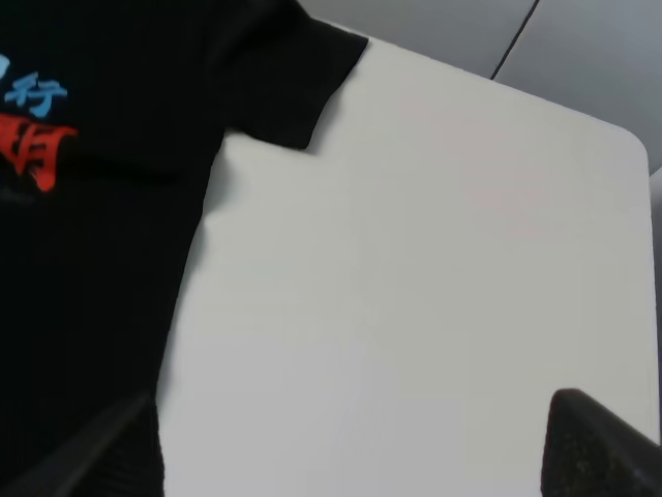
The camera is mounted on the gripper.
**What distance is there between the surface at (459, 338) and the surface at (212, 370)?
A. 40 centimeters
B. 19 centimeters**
B. 19 centimeters

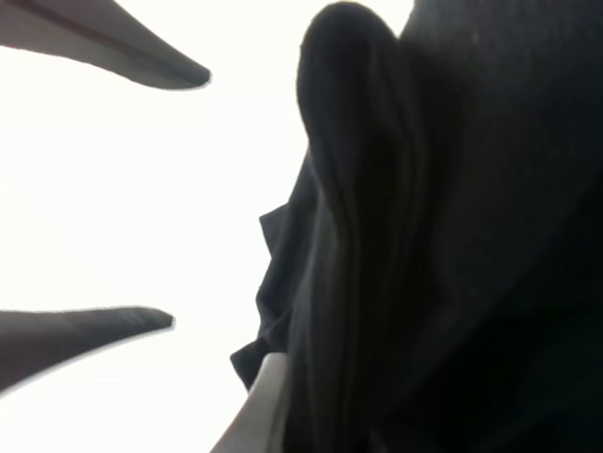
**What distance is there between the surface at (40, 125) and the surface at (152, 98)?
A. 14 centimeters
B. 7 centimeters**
B. 7 centimeters

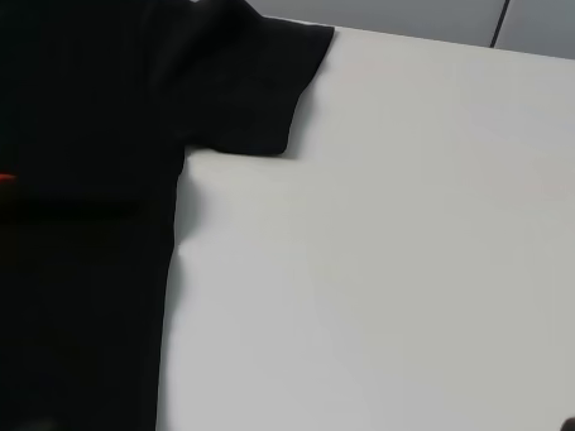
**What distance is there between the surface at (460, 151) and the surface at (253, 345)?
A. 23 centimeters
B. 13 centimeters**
A. 23 centimeters

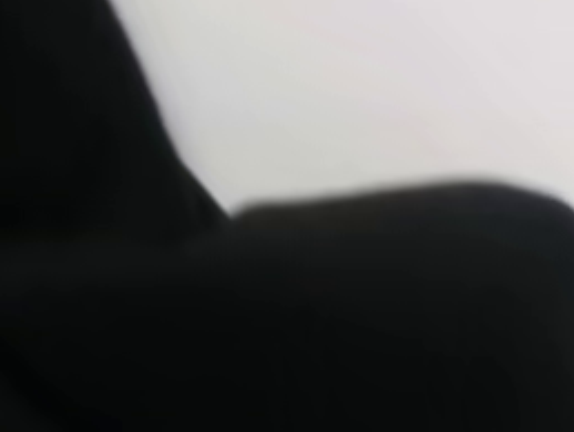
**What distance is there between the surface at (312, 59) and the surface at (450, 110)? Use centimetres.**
2 centimeters.

